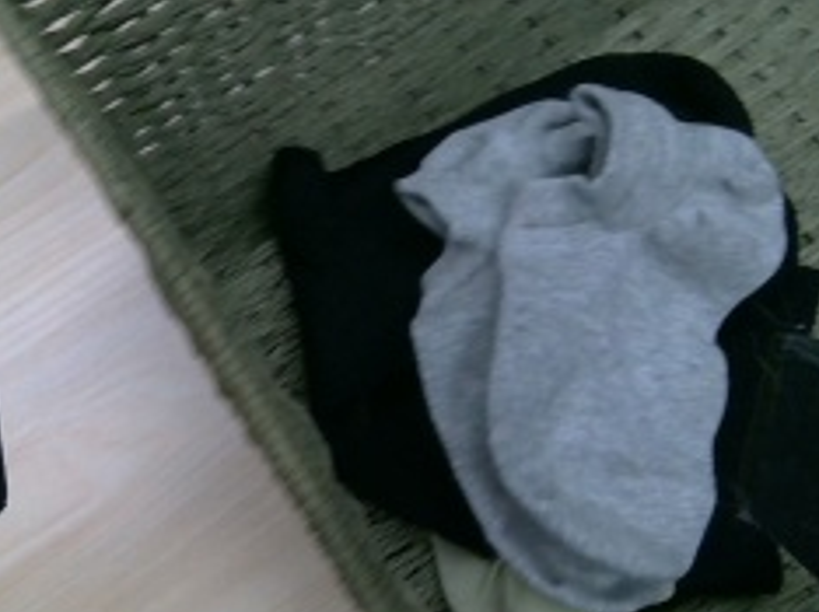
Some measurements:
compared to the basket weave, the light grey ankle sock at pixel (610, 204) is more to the right in this shot.
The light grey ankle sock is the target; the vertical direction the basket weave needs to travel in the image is down.
